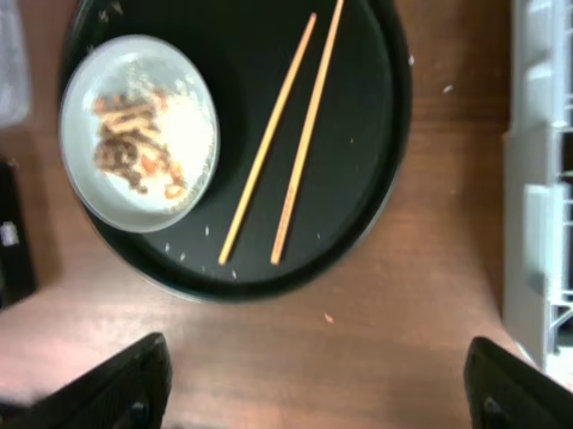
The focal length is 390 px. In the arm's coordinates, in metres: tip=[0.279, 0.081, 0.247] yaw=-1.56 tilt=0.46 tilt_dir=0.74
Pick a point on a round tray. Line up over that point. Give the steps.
Round tray: at (369, 179)
Going straight down, the gripper lands at: (406, 228)
Offset right in the image ~ -0.033 m
Offset up in the image ~ 0.041 m
Image right, in the arm's axes = (cos(yaw), sin(yaw)) = (cos(-1.56), sin(-1.56)) = (0.011, -1.000)
Image up, in the arm's axes = (-sin(yaw), cos(yaw)) = (1.000, 0.011)
Move = offset right * image right + offset up * image up = -0.033 * (0.011, -1.000) + 0.041 * (1.000, 0.011) = (0.041, 0.033) m
New position = tip + move = (0.279, 0.081) + (0.041, 0.033) = (0.320, 0.114) m
Distance to move = sqrt(0.041**2 + 0.033**2) = 0.053 m
Already lined up (within 0.02 m)? 0.053 >= 0.02, so no
